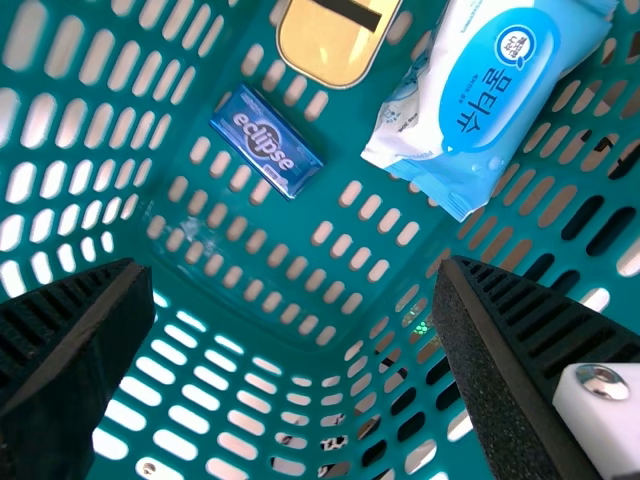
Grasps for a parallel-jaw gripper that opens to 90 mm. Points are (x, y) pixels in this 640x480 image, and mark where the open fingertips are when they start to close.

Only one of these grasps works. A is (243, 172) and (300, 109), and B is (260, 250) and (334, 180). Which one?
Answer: A

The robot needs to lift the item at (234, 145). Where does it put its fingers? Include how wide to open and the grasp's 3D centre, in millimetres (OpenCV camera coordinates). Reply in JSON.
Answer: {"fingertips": [[243, 172], [300, 108]], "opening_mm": 62, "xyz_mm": [-35, -66, 280]}

